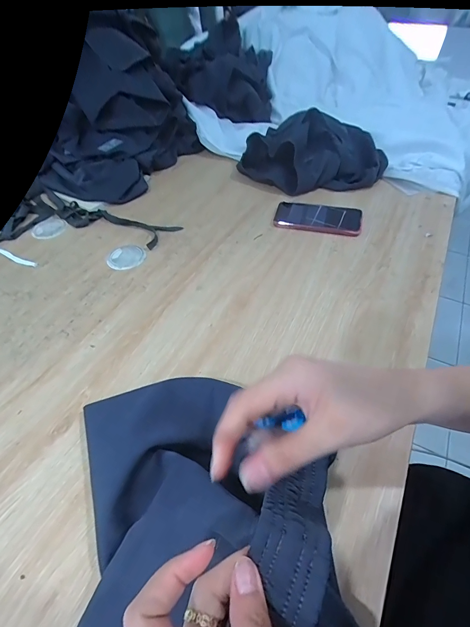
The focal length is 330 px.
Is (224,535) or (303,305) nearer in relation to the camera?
(224,535)

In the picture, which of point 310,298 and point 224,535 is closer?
point 224,535

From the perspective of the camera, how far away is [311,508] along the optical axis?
216 mm

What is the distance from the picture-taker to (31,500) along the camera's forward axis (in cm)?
32.8

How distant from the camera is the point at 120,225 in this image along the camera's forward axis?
2.088 feet

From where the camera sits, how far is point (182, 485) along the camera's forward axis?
27.0cm

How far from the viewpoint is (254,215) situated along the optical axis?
65.4cm

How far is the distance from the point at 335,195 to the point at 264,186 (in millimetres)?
156

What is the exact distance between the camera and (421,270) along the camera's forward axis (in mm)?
528

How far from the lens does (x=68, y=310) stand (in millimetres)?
498

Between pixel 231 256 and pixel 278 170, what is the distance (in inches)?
10.60

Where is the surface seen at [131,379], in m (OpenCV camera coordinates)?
(-0.131, 0.083, 0.411)

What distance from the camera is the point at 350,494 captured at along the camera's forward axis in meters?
0.318

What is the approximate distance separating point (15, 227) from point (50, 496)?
0.527 metres

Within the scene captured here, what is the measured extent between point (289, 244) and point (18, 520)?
52.4 centimetres

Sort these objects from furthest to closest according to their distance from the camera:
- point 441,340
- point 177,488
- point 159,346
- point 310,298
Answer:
point 441,340 > point 310,298 > point 159,346 > point 177,488

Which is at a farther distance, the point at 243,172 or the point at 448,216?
the point at 243,172

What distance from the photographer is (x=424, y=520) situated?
341 millimetres

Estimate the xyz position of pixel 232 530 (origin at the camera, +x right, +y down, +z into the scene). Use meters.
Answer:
(-0.002, 0.150, 0.225)

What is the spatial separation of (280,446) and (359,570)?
0.196 metres

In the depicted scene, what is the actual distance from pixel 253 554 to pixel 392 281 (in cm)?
45.1

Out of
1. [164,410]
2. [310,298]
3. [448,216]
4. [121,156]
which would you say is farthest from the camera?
[121,156]

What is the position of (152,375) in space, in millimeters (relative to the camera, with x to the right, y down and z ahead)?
(-106, 79, 417)
